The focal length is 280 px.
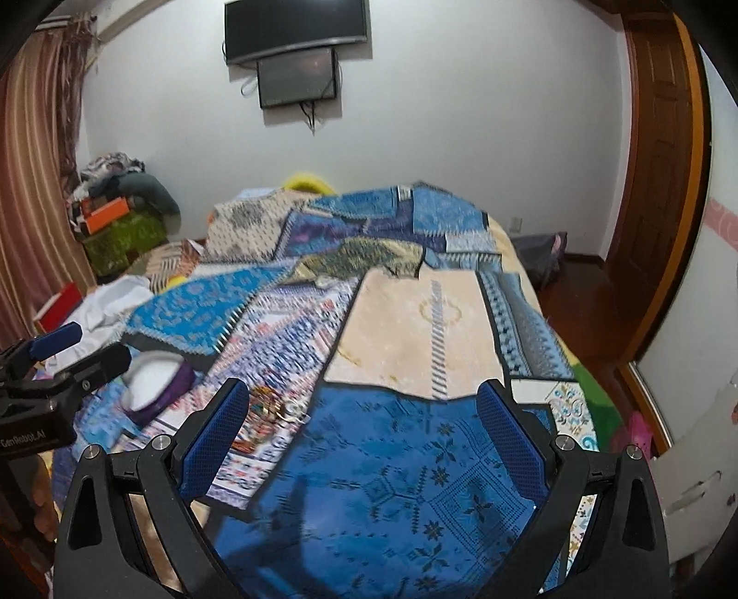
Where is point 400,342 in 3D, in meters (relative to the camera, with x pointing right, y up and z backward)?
(0.042, -0.039, -0.291)

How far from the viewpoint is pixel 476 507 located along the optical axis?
0.128m

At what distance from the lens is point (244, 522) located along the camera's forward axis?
0.385 ft

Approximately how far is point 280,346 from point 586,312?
163.7 centimetres

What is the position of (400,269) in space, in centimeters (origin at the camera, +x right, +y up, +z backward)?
(6.3, 5.4, -43.7)

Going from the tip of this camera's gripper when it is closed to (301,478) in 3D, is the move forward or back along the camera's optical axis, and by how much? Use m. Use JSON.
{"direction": "forward", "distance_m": 0.021}

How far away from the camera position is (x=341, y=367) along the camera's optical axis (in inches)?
10.00

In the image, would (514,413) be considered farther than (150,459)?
Yes

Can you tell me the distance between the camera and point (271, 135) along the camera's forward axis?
128.4cm

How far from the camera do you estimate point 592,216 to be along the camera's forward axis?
1408 millimetres

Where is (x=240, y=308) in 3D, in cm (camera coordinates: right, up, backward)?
(-17.1, -0.6, -38.6)

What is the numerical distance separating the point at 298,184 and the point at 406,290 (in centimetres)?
128.7

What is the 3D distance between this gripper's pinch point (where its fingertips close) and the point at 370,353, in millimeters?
141

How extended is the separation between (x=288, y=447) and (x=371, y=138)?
58.23 inches

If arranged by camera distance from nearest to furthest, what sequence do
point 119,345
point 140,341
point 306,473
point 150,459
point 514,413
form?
point 150,459
point 514,413
point 306,473
point 119,345
point 140,341

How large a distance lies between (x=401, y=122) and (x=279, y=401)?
146.1 cm

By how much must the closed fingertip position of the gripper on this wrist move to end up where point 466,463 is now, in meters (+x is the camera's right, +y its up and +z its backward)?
(0.068, -0.067, -0.026)

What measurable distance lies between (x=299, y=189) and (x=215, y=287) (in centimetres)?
116.3

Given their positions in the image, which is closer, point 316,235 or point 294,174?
point 316,235

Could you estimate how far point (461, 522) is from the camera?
12.1 cm

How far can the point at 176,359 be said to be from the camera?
282 millimetres

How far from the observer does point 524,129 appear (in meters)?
1.167

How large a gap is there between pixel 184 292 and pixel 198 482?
0.446m

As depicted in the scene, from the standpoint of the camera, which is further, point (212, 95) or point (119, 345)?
point (212, 95)

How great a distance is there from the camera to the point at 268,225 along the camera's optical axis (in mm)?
680

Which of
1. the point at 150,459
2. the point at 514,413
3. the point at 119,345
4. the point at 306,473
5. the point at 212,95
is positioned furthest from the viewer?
the point at 212,95

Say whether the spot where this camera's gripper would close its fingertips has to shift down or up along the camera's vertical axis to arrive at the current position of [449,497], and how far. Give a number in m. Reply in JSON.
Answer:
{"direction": "down", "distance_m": 0.078}
